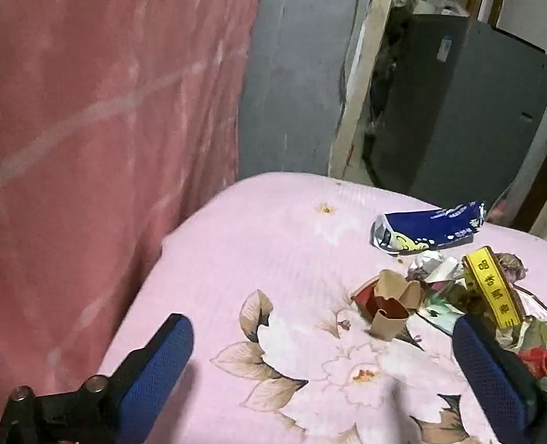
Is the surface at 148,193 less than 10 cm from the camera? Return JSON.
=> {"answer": false}
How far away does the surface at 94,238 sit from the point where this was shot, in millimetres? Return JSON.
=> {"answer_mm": 157}
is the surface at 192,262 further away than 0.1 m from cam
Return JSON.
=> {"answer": true}
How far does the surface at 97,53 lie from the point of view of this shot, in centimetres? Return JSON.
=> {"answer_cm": 11.4}
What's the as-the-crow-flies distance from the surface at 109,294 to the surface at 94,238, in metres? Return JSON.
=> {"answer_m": 0.043}
